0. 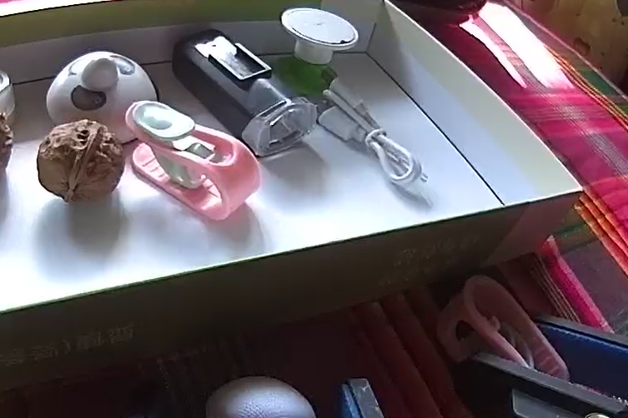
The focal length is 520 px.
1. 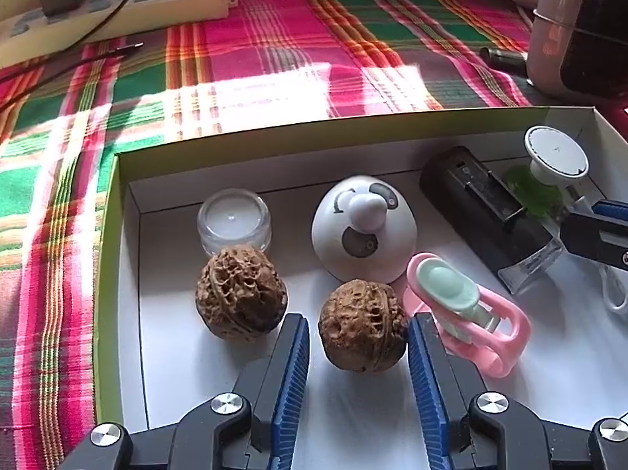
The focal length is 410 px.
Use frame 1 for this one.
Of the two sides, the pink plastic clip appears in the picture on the right.
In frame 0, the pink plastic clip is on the left.
